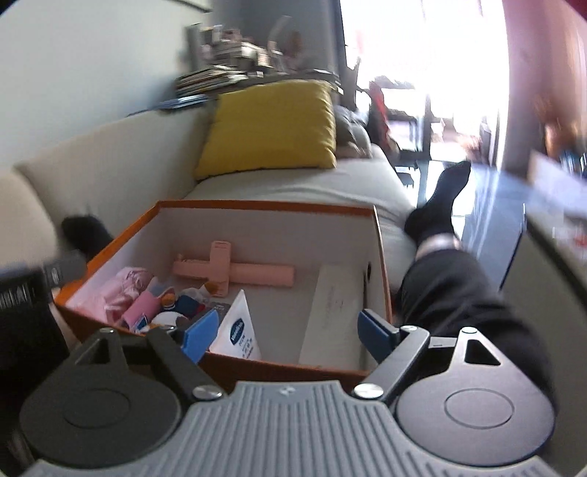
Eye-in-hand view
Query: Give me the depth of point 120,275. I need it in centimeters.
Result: 26.4 cm
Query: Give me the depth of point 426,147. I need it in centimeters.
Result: 209.7 cm
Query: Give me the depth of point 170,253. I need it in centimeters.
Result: 37.9 cm
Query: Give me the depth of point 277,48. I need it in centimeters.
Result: 162.6 cm
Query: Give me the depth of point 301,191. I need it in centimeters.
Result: 61.2 cm
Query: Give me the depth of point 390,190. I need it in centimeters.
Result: 61.2 cm
